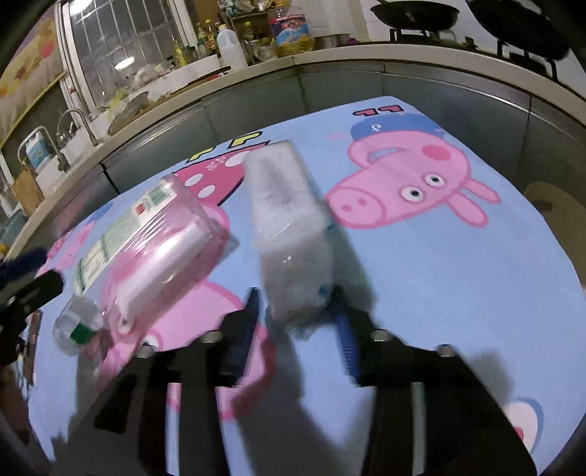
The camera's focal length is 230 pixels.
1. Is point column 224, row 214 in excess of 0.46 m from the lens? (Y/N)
N
